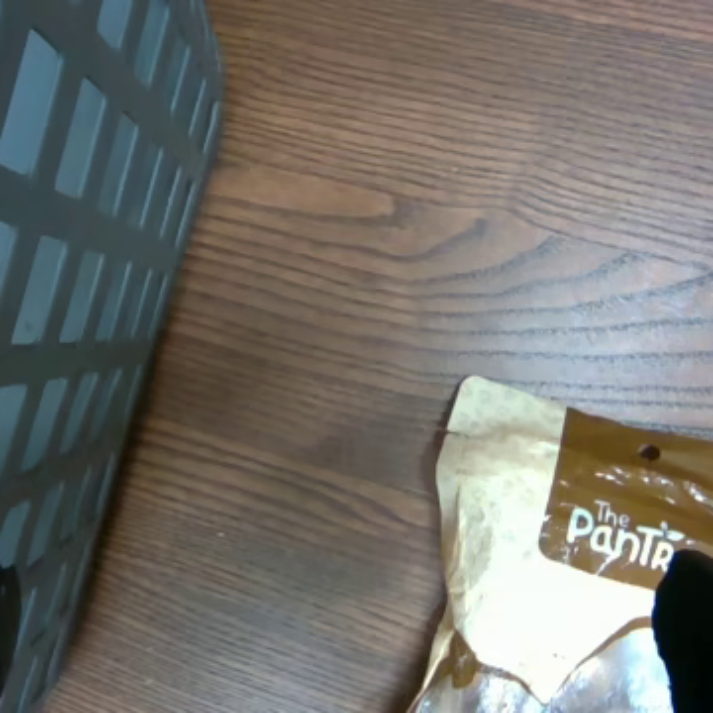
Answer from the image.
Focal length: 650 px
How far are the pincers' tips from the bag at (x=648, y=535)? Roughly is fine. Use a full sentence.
The bag at (x=648, y=535) is located 19 centimetres from the end effector's fingertips.

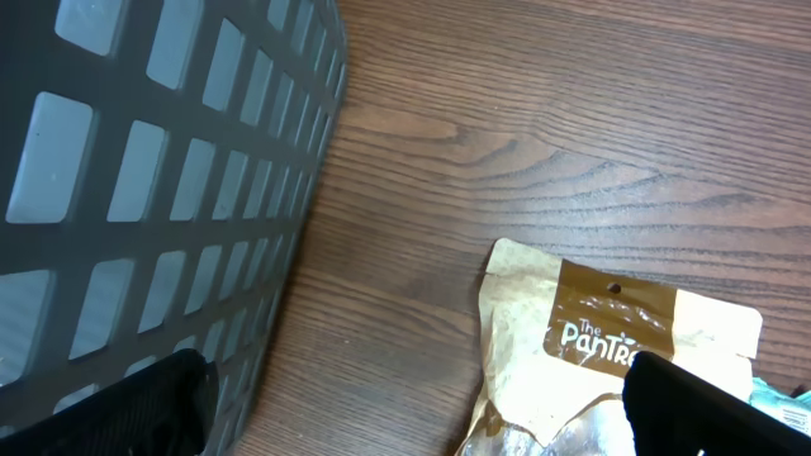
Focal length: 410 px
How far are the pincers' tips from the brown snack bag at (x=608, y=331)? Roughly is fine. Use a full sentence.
The brown snack bag at (x=608, y=331) is located 19 centimetres from the end effector's fingertips.

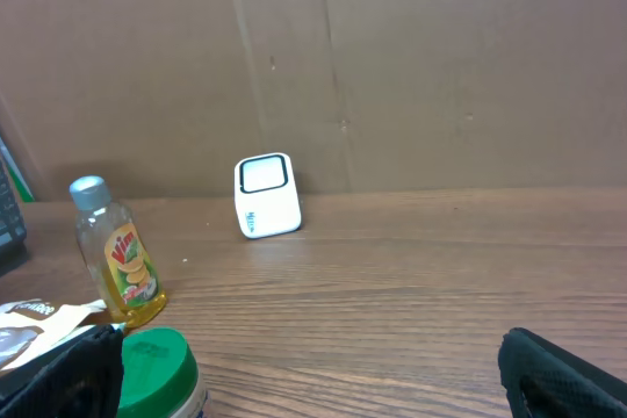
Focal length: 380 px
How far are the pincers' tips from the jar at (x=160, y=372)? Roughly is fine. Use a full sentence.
The jar at (x=160, y=372) is located 19 centimetres from the end effector's fingertips.

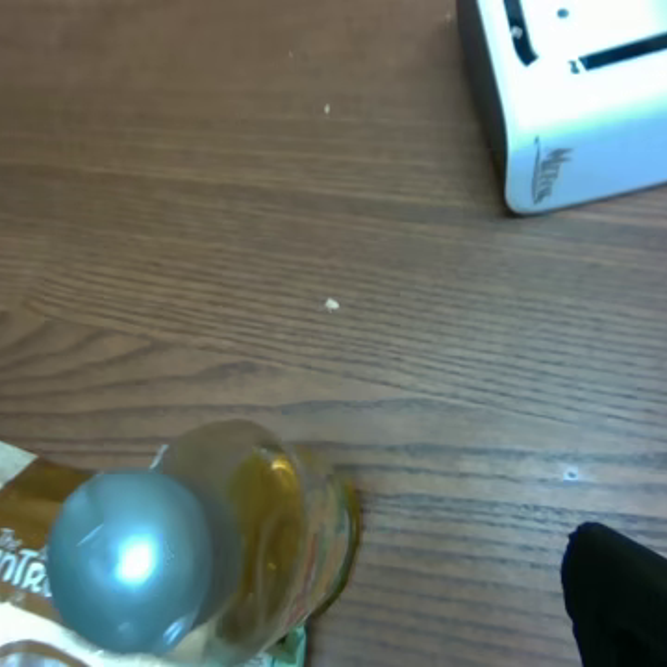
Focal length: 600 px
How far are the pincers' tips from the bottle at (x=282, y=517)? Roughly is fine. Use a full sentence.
The bottle at (x=282, y=517) is located 5 centimetres from the end effector's fingertips.

